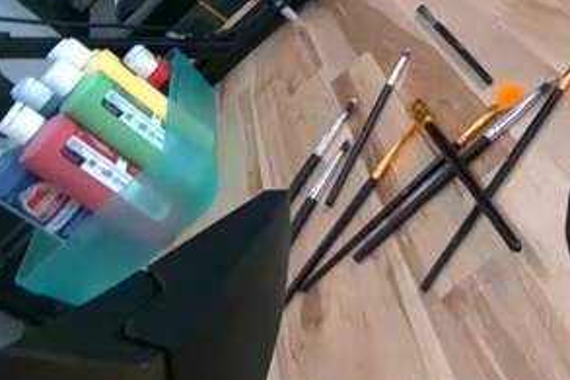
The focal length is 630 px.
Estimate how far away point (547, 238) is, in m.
0.289
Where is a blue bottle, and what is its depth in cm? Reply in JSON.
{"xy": [37, 201], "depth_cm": 52.6}
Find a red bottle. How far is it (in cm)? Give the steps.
Pixel: (67, 156)
Edge pixels: (7, 116), (119, 191)
Size in the image = sqrt((119 - 7)**2 + (191 - 116)**2) = 135 px
Actual size ~ 10.8 cm
Depth = focal length * actual size / size in the image = 630 * 10.8 / 135 = 50.4 cm
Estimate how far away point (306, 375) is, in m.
0.333
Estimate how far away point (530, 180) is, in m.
0.321
